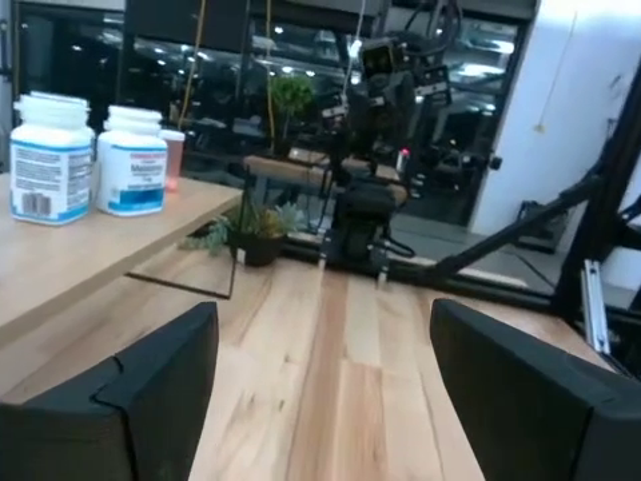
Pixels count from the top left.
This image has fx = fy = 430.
By my estimate, the point at x=31, y=59 is 3.50 m from the camera.
The distance from the camera to the point at x=554, y=28 is 3.99 m.
Going straight from the point at x=31, y=59 to the point at x=78, y=338 covers 4.16 m.
Measured from the camera, the farther of the point at x=574, y=166 and the point at x=78, y=338 is the point at x=574, y=166.
The Euclidean distance from the point at x=202, y=384 to the point at x=557, y=299 measures 0.81 m.
The z-distance from the camera to the point at x=202, y=384 is 0.09 m.
